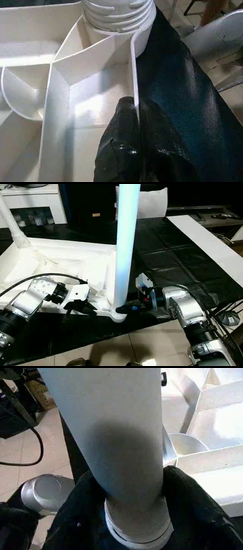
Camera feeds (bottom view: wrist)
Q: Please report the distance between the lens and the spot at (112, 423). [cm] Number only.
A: 5.5
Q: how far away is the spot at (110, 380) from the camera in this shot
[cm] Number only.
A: 4.6
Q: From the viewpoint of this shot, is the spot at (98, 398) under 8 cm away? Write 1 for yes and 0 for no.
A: 1
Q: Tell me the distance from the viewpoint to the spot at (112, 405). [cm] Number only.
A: 5.1
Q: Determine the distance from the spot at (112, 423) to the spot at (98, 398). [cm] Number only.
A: 1.0
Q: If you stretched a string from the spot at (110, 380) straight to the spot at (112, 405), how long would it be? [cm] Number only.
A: 0.8
